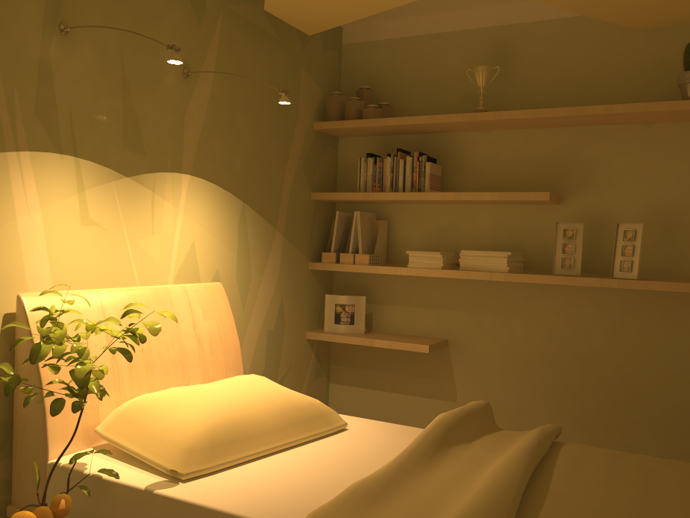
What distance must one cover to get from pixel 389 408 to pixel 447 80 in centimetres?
192

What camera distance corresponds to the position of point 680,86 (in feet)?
9.82

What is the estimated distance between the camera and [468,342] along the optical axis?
367cm

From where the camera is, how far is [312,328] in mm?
3867

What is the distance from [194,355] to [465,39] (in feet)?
7.46

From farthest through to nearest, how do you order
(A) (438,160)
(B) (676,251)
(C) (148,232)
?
(A) (438,160) > (B) (676,251) > (C) (148,232)

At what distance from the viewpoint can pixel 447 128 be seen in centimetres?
360

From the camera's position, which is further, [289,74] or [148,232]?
[289,74]

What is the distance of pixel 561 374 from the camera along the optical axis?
3437 mm

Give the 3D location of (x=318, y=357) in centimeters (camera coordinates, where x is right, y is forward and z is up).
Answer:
(-16, 395, -59)

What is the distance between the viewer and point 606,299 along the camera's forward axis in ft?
10.9

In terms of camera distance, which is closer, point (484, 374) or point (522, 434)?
point (522, 434)

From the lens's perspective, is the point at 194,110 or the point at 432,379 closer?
the point at 194,110

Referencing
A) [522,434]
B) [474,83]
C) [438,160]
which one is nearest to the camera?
[522,434]

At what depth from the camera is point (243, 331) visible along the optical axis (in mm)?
3275

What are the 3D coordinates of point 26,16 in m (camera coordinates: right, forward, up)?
(-1.04, 2.16, 0.79)

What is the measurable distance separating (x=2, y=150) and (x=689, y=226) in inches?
116

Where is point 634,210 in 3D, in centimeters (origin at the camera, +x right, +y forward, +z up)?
(143, 327, 24)

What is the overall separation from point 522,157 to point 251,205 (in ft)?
4.79

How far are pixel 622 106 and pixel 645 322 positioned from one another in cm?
105

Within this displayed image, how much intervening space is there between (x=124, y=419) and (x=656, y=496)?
162 centimetres

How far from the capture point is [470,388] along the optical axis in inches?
144

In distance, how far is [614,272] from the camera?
3150 millimetres
